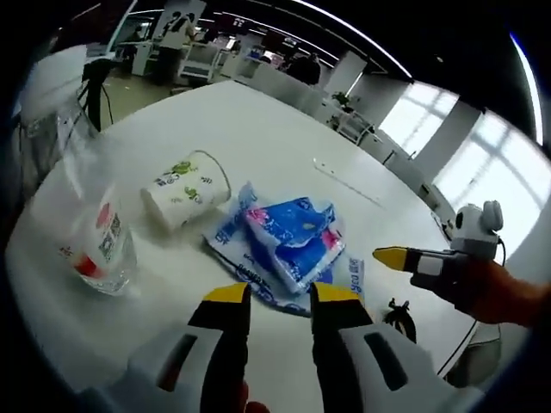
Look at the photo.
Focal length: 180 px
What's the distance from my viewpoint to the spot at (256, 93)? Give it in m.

about 0.767 meters

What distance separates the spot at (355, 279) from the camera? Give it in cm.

about 22.3 centimeters

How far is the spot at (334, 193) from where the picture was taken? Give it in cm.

about 40.2 centimeters

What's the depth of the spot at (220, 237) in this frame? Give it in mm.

about 178 millimeters

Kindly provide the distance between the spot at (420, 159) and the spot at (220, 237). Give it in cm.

about 341.3 centimeters

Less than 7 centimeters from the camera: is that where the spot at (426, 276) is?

no

